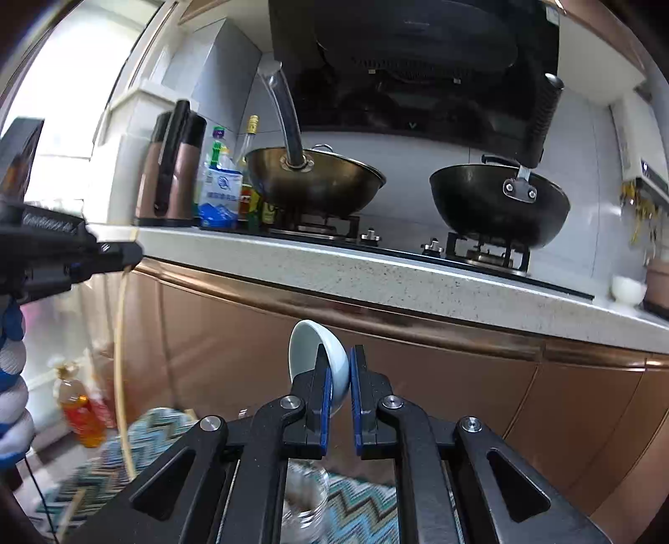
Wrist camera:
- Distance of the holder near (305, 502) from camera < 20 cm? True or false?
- false
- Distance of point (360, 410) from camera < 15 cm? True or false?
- true
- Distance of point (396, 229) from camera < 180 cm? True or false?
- true
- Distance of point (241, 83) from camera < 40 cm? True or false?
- false
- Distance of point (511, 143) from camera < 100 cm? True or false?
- true
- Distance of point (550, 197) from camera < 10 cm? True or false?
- false
